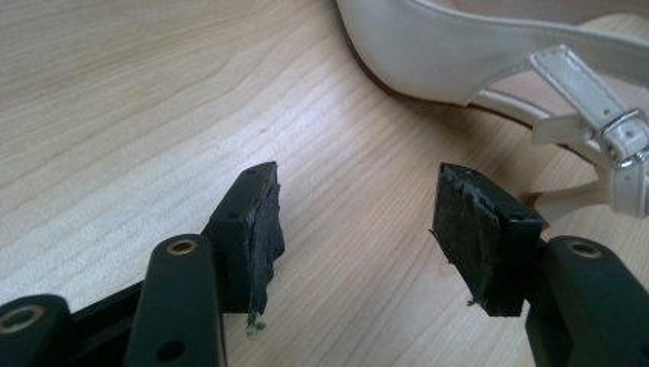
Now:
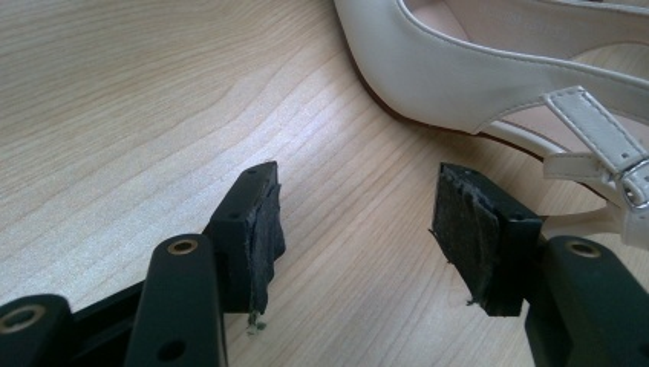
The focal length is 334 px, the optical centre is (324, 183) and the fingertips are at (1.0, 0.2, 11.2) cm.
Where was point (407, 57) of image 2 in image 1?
[399, 30]
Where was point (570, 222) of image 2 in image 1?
[561, 196]
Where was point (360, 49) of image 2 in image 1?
[354, 26]
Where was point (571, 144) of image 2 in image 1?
[557, 108]
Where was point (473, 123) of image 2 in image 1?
[463, 93]
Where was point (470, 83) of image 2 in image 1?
[459, 52]
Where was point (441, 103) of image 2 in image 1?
[432, 75]
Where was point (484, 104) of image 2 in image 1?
[472, 73]
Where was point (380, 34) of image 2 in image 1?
[373, 8]
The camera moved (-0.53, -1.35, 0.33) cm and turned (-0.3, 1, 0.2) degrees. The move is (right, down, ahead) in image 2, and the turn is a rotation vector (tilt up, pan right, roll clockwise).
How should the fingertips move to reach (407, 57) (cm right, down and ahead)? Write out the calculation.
Same point in image 1: (399, 30)
Lens distortion: small
Without the rotation = (399, 30) rotated by (0.3, -1, -0.2) degrees = (393, 28)
Disparity in y = 28 - 57 = -29 px
Pixels from centre = 28 - 183 = -155 px
Depth = (focal length · move down - pixels from centre · move ahead) / disparity = (334 · (-1.35) - (-155) · 0.33) / (-29) = (-450.9 - (-51.15)) / (-29) = -399.75 / (-29) = 13.8 cm
Right of the camera = (x - centre x) · depth / focal length = (407 - 324) · 13.8 / 334 = 3.4 cm
Down from the camera = (y - centre y) · depth / focal length = (57 - 183) · 13.8 / 334 = -5.2 cm
Offset = (right, down, depth) - fingertips = (3.4, -5.2, 13.8) - (1.0, 0.2, 11.2) = (2.4, -5.4, 2.6) cm
Is that point where the fingertips would close? no
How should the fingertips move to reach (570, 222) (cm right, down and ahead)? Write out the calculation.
Same point in image 1: (561, 196)
Lens distortion: small
Without the rotation = (561, 196) rotated by (0.3, -1, -0.2) degrees = (552, 193)
Disparity in y = 193 - 222 = -29 px
Pixels from centre = 193 - 183 = 10 px
Depth = (focal length · move down - pixels from centre · move ahead) / disparity = (334 · (-1.35) - 10 · 0.33) / (-29) = (-450.9 - 3.3) / (-29) = -454.2 / (-29) = 15.7 cm
Right of the camera ≈ 11.7 cm
Down from the camera ≈ 1.9 cm
Offset = (right, down, depth) - fingertips = (11.7, 1.9, 15.7) - (1.0, 0.2, 11.2) = (10.7, 1.7, 4.5) cm
Is that point where the fingertips would close? no
